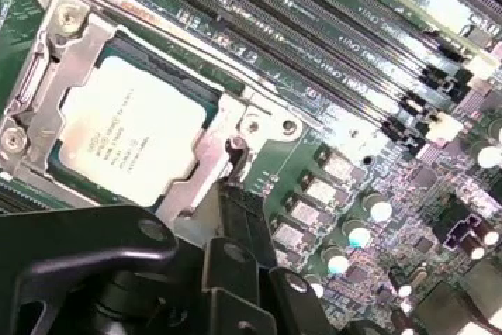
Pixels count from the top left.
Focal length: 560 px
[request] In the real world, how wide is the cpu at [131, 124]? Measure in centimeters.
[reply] approx. 4.8 centimeters
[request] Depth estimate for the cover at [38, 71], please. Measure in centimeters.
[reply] approx. 18.3 centimeters
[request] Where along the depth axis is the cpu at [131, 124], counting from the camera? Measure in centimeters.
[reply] approx. 18.8 centimeters
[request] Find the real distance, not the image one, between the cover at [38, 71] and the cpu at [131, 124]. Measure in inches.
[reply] approx. 1.4 inches
